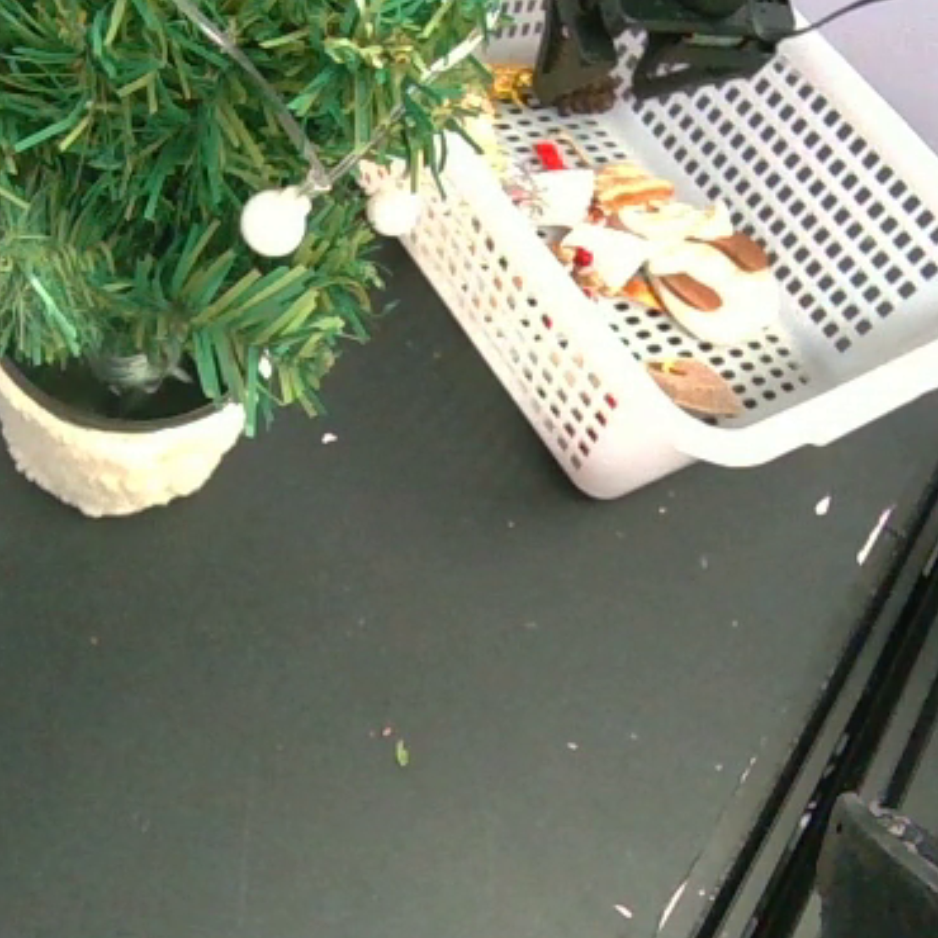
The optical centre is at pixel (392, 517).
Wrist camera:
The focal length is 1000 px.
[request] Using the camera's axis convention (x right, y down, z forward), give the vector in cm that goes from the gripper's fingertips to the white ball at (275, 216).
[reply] (-2.8, -10.3, 13.6)
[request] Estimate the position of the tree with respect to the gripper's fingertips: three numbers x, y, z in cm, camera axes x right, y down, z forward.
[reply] (-8.0, -12.7, 10.5)
